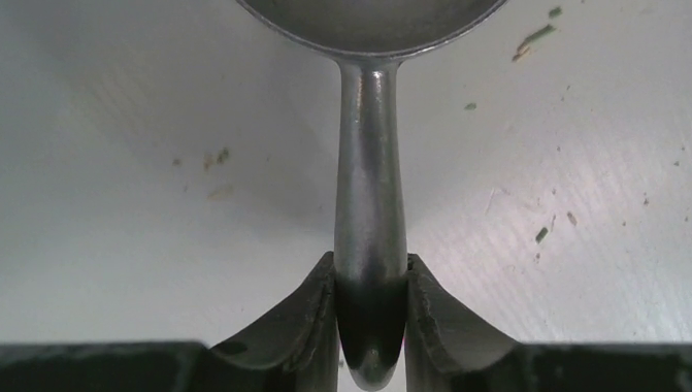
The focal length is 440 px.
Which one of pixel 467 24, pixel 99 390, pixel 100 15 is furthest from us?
pixel 100 15

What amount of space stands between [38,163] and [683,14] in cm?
21.1

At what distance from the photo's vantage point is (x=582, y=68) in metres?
0.14

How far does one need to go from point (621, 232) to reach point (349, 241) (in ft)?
0.36

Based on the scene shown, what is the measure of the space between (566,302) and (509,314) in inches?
0.89

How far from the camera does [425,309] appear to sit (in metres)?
0.09

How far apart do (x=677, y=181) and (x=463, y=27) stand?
0.11 metres

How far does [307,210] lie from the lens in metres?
0.16

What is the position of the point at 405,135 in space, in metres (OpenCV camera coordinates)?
(0.020, -0.020, 0.145)

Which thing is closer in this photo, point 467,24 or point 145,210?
point 467,24

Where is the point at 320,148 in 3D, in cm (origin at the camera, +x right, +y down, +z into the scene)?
(-0.8, -1.6, 14.8)

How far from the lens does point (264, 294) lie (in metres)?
0.17

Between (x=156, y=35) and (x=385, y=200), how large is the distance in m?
0.09

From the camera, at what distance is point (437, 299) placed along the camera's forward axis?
0.318 feet

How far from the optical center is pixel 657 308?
0.17m

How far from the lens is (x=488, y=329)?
0.08 meters

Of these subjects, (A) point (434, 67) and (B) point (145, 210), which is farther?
(B) point (145, 210)

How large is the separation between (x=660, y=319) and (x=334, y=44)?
16.7 centimetres

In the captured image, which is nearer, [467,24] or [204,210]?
[467,24]

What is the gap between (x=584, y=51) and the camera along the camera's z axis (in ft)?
0.44

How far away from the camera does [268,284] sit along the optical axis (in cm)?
16.7

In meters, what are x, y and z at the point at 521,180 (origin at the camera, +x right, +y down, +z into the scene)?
(0.061, -0.006, 0.149)

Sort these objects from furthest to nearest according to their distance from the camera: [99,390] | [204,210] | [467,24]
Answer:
[204,210] > [467,24] > [99,390]
